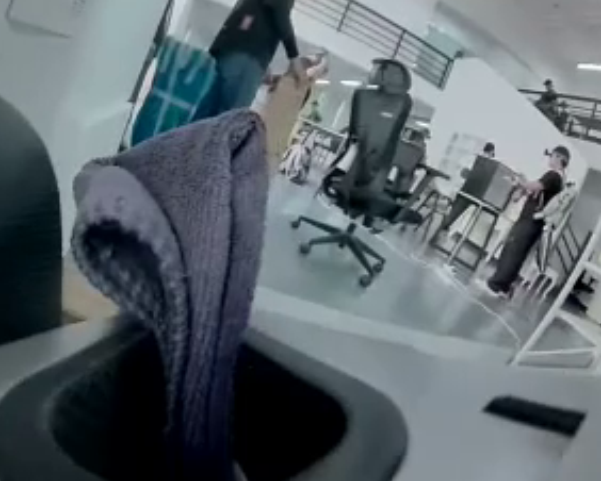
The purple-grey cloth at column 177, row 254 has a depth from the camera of 8 cm.
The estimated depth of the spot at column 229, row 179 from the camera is 9 cm.
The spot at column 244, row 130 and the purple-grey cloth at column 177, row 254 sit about 4 cm from each other.
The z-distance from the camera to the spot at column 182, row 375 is 8 cm.
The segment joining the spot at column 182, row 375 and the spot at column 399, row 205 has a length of 201 cm.
